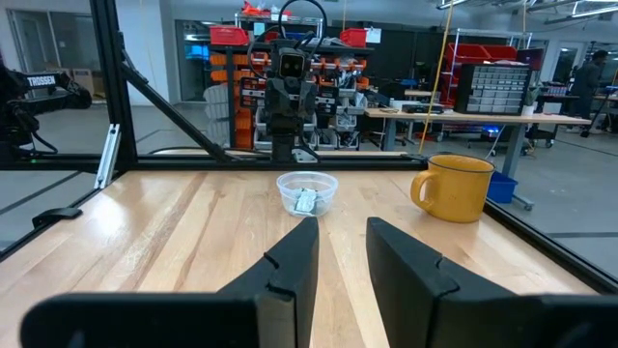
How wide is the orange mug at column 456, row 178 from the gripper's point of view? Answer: Something like 11.8 centimetres.
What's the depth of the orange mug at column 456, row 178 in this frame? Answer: About 50.0 centimetres from the camera.
